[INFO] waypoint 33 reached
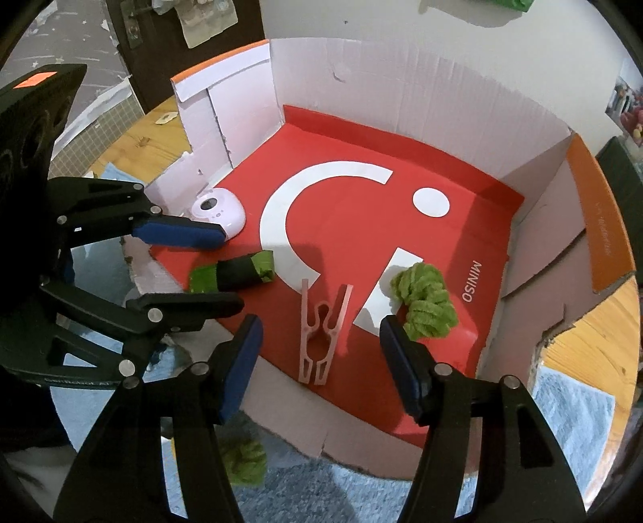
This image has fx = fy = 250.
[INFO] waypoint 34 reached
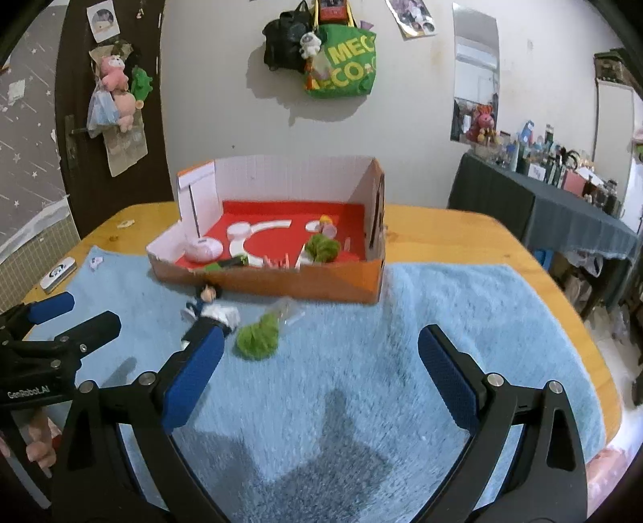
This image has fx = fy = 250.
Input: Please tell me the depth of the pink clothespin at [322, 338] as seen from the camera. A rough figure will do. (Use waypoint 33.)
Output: approximately 0.14 meters
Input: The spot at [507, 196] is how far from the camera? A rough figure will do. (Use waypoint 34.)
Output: approximately 0.72 meters
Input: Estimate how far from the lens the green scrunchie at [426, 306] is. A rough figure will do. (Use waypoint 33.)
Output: approximately 0.12 meters
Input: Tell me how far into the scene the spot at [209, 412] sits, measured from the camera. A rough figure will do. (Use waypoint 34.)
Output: approximately 0.15 meters
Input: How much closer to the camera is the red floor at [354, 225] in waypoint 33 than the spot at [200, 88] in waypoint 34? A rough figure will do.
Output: 0.91 meters
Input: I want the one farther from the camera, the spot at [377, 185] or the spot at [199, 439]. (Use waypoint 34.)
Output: the spot at [377, 185]
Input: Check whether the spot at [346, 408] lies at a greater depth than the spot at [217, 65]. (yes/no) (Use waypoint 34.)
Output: no
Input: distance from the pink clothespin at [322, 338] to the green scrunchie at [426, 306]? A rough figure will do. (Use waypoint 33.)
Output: approximately 0.06 meters
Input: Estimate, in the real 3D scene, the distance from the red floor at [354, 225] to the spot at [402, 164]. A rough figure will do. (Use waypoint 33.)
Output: approximately 0.08 meters
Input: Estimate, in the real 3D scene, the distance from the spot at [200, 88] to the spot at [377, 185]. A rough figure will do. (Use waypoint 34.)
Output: approximately 1.44 meters
